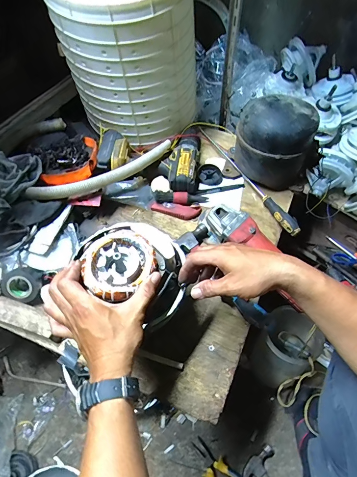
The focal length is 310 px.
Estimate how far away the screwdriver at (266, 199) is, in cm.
71.8
